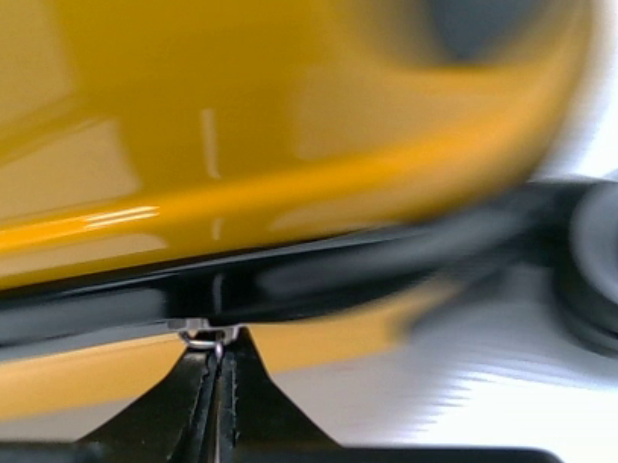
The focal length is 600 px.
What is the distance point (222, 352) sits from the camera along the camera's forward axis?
0.393ft

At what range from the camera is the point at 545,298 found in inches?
8.70

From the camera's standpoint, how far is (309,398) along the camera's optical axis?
0.221 m

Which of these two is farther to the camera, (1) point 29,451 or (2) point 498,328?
(2) point 498,328

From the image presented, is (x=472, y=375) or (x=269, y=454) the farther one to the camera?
(x=472, y=375)

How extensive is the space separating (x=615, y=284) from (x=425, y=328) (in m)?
0.064

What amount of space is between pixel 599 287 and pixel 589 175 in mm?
61

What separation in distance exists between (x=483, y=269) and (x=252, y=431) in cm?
16.4

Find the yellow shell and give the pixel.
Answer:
(146, 85)

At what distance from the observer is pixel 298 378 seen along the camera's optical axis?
8.85 inches

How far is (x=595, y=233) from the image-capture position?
198mm

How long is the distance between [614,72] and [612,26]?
22 millimetres

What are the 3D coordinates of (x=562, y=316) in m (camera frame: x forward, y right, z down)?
(0.214, 0.088, 0.030)

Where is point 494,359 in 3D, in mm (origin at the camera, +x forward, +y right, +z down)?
(216, 66, 46)

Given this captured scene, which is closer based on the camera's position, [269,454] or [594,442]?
[269,454]

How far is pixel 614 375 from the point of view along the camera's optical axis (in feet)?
0.680

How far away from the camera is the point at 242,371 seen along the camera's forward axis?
0.108 metres

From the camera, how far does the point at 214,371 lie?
0.109 m
